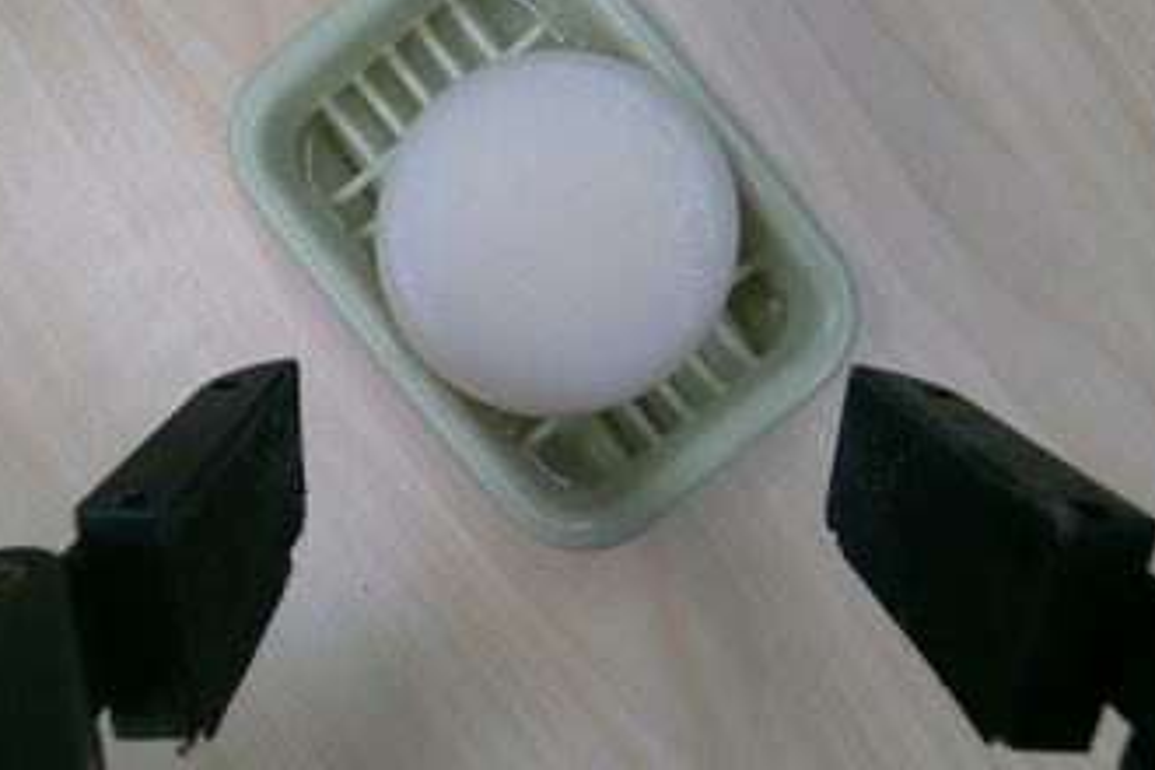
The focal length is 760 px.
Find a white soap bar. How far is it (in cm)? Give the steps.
Position in the image: (558, 229)
Endpoints: (556, 50), (556, 414)
Size in pixels = 414 − 50 = 364 px
Actual size ≈ 6.3 cm
Depth = focal length × actual size / size in pixels = 760 × 6.3 / 364 = 13.2 cm
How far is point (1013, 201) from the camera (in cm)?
17.6
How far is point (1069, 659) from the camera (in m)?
0.07
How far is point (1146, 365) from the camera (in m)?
0.18
